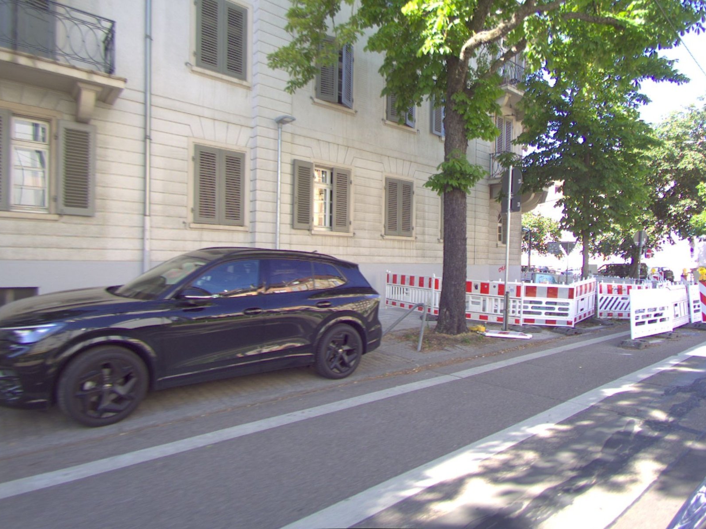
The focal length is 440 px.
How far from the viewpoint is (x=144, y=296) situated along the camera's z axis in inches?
180

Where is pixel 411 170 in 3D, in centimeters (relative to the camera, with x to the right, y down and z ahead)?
(185, -285, 1365)

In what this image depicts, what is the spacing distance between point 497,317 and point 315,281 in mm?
5541

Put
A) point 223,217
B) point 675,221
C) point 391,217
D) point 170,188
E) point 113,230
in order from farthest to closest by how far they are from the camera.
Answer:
1. point 675,221
2. point 391,217
3. point 223,217
4. point 170,188
5. point 113,230

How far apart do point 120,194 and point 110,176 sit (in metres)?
0.35

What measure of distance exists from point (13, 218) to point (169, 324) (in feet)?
18.0

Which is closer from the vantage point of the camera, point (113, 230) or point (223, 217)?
point (113, 230)

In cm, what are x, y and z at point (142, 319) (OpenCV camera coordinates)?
(-199, 50, 425)

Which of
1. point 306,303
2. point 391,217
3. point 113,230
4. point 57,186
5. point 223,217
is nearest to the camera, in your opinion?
point 306,303

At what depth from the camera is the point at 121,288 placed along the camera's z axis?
16.5 ft

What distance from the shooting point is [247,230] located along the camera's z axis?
10.5m

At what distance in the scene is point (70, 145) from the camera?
8.26m

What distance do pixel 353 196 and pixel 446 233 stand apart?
417 cm

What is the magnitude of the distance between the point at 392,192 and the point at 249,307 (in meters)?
8.98

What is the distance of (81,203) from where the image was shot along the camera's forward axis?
8350 millimetres

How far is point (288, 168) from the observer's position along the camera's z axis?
10.9 meters

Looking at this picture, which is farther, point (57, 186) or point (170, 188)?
point (170, 188)

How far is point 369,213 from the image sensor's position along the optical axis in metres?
12.6

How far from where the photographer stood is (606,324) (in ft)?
36.6

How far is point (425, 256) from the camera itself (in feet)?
46.2

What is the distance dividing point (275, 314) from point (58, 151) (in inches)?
234

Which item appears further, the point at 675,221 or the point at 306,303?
the point at 675,221

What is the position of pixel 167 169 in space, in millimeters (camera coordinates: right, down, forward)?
(-3903, -1938, 9377)
